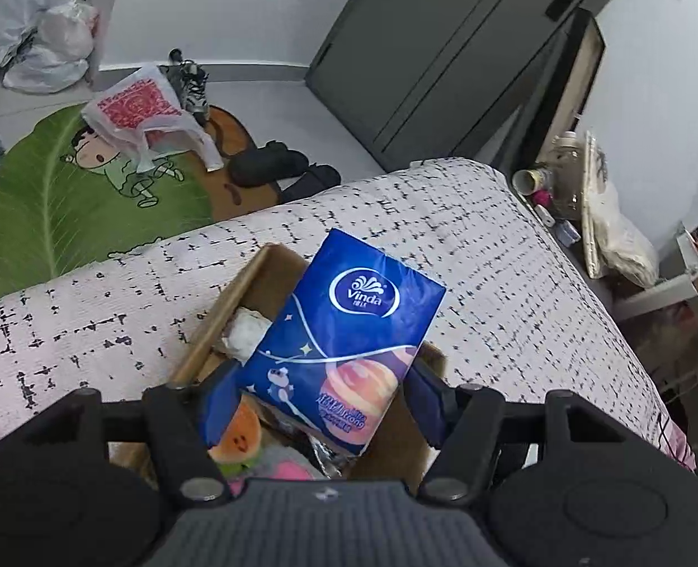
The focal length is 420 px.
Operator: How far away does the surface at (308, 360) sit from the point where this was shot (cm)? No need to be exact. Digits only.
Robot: 13
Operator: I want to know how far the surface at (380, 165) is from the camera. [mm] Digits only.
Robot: 1520
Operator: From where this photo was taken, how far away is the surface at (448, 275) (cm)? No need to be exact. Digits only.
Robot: 51
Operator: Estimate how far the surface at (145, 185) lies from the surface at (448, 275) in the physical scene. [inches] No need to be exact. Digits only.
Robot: 29
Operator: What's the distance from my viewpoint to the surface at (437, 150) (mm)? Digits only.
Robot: 1371
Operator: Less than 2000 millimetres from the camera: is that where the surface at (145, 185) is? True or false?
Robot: True.
